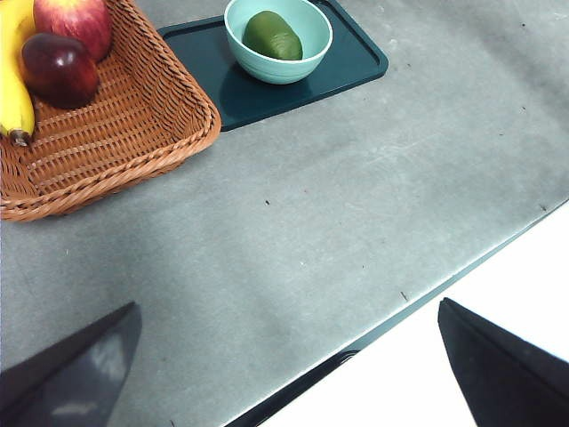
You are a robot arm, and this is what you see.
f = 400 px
What's the lateral misalignment of the teal bowl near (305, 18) relative to the jaws? -> right 16 mm
Is the basket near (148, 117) less than 530 mm away from the gripper tips or not? -> yes
In this wrist-cam shot, is the banana on the left or the right side of the fingers? -> left
how much left or right till im lined up with the red apple near (84, 20) -> left 197 mm
Checking: how far is the banana from my camera right now? -> roughly 396 mm
